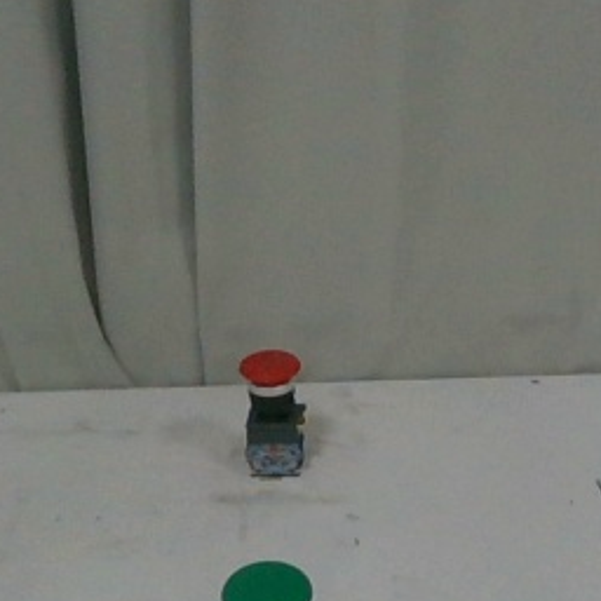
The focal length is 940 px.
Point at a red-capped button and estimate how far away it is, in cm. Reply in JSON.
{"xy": [266, 367], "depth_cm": 57.8}
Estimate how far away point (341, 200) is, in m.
0.62
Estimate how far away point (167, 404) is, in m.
0.69
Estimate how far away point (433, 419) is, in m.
0.66
